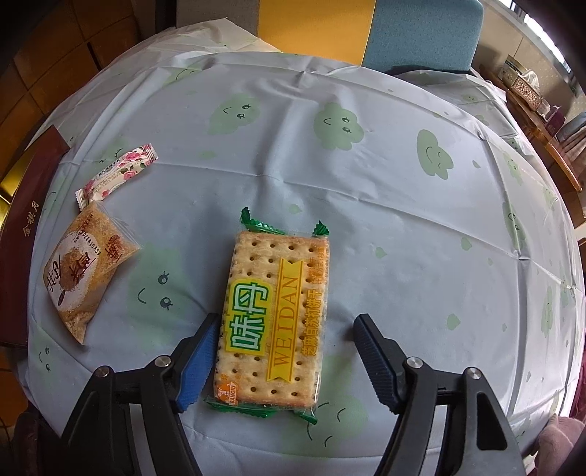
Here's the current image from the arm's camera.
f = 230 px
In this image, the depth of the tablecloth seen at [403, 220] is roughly 13.9 centimeters.
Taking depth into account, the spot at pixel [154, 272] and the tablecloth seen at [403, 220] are 16.5 centimeters apart.
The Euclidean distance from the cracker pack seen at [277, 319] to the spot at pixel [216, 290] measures 4.1 centimeters.
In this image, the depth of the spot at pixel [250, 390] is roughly 8.8 centimeters.
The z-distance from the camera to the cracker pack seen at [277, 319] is 9.8 centimeters.
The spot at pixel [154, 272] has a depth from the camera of 12.0 centimeters.
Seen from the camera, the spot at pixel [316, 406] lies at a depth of 9.9 centimeters.
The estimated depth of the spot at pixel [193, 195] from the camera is 13.8 centimeters.
